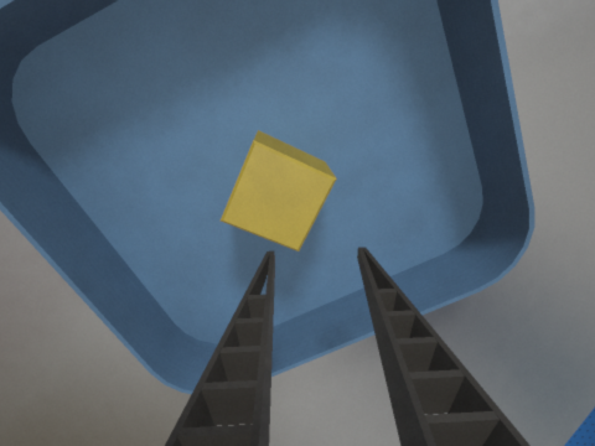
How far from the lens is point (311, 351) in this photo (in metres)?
0.194

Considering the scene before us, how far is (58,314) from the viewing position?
0.724 feet

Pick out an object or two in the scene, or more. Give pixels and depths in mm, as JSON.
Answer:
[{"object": "tray", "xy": [176, 124], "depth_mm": 176}, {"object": "block", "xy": [278, 192], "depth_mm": 150}]

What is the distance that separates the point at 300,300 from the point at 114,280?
116 mm

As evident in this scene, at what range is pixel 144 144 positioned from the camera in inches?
7.05

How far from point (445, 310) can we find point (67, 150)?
0.266 metres

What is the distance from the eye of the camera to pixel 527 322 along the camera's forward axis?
248 mm

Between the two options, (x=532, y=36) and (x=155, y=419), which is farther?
(x=155, y=419)

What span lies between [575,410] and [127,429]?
0.398m

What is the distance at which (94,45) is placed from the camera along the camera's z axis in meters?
0.160

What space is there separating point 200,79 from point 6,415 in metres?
0.295

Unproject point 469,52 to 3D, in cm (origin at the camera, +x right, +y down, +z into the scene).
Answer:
(8.3, -8.2, 15.3)

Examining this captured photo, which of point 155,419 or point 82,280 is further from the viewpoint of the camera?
point 155,419

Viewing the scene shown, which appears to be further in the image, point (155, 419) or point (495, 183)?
point (155, 419)

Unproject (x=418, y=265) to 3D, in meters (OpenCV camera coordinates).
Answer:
(0.083, 0.029, 0.218)

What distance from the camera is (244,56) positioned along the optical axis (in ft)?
0.542

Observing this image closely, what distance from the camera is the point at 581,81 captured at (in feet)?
0.597

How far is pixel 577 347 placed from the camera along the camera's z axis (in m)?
0.262
